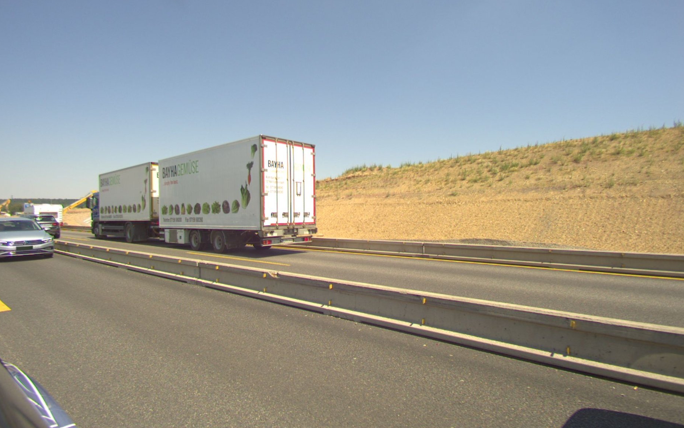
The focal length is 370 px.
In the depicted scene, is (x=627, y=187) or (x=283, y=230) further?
(x=627, y=187)

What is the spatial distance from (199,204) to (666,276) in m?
14.5

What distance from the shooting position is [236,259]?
1241 cm

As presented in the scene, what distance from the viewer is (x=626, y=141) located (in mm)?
41926

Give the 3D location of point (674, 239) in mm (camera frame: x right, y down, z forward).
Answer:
(22304, 1622, 25517)

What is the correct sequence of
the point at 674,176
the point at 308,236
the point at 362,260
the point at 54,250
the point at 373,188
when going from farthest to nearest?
the point at 373,188, the point at 674,176, the point at 54,250, the point at 308,236, the point at 362,260

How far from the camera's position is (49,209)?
34.9 metres

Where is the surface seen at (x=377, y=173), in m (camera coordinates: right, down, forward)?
(6.62, -7.47, 70.03)

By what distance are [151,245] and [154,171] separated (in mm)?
4098

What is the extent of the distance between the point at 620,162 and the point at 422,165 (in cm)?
2456

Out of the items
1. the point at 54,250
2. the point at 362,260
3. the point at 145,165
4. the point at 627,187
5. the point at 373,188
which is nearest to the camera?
the point at 362,260

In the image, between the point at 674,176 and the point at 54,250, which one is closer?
the point at 54,250

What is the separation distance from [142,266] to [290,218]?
4552 millimetres

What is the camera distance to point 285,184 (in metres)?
12.0

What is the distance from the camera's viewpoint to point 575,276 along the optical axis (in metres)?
8.56

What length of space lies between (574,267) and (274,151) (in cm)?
898

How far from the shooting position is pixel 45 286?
7758 mm

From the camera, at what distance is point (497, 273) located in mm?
9099

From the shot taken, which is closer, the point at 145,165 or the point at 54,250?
the point at 54,250

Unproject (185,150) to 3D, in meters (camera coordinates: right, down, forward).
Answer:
(-6.61, -2.59, 15.36)

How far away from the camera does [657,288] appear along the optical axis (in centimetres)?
729

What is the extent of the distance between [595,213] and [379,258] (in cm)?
2670

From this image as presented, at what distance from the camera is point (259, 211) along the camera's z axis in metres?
12.2
